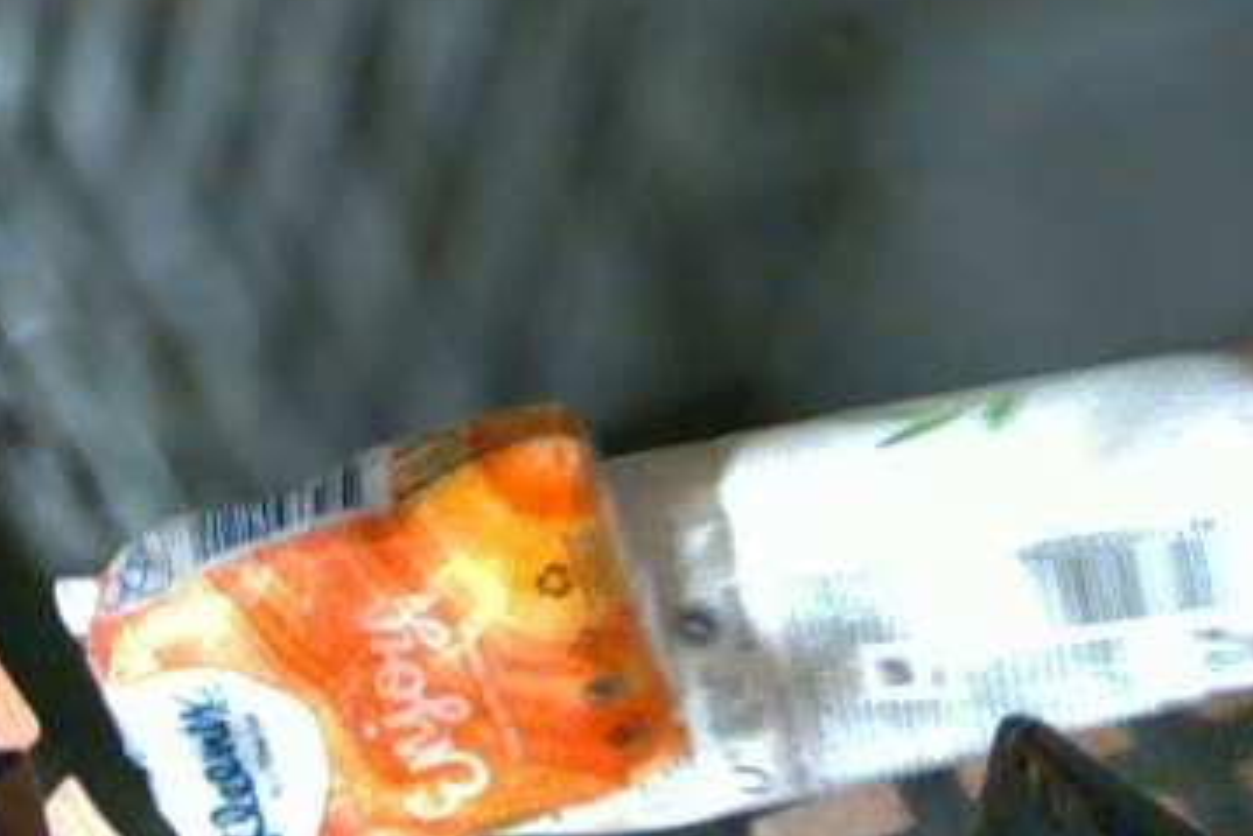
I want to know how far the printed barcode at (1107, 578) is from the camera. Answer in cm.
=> 16.6 cm
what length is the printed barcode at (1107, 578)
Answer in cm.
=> 2.5 cm
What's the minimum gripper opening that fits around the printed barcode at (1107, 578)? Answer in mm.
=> 13 mm
